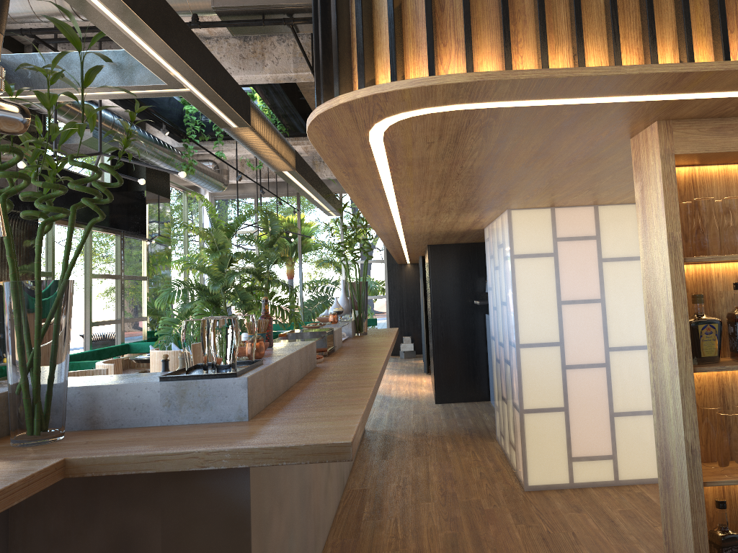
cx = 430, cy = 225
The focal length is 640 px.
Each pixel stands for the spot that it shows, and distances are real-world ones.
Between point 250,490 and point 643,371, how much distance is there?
327 cm

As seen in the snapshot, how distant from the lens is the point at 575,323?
467 cm

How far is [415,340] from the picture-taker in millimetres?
14219

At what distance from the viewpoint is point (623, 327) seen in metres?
4.68

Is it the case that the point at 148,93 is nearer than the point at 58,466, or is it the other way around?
the point at 58,466

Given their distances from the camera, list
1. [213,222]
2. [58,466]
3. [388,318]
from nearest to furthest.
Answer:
[58,466], [213,222], [388,318]

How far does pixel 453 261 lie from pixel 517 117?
6233 mm

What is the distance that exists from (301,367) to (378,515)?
1.53 metres

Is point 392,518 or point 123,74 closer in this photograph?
point 123,74

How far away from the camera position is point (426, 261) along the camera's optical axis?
9.59 m

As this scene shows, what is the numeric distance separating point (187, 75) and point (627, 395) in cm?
371

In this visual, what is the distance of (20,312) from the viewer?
79.1 inches

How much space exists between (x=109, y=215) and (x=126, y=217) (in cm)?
56

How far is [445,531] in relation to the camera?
12.8ft

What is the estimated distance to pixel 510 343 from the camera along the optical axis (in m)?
4.90

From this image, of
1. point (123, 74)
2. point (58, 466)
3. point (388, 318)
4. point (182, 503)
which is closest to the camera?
point (58, 466)

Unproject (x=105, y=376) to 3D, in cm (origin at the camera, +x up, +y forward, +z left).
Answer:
(-59, 251, 127)

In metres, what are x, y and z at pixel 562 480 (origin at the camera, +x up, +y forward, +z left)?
(-1.82, 4.57, -0.95)

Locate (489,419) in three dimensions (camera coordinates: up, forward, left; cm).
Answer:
(-213, 703, -66)

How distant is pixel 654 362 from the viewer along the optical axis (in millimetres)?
2391

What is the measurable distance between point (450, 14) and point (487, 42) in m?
0.14

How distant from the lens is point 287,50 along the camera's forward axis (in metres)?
7.31
